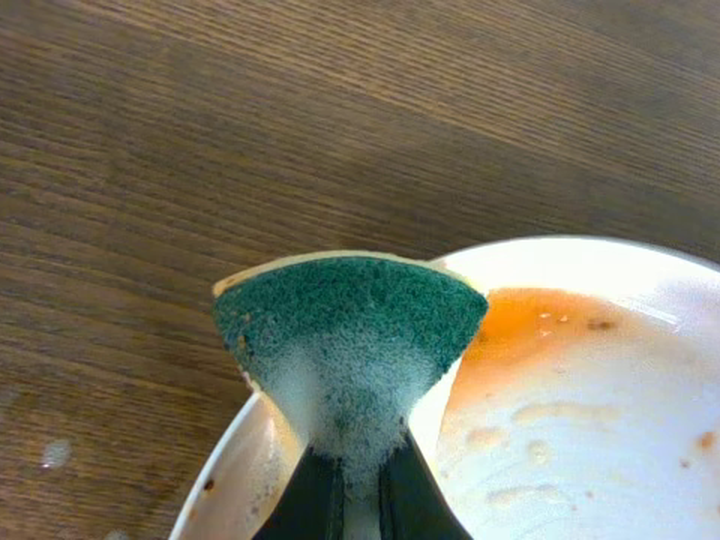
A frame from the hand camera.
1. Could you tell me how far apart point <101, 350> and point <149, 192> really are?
4.6 cm
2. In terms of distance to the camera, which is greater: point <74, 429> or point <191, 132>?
point <191, 132>
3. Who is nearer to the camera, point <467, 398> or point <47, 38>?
point <467, 398>
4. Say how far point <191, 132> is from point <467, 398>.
11.1 cm
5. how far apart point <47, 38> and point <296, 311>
13.0 cm
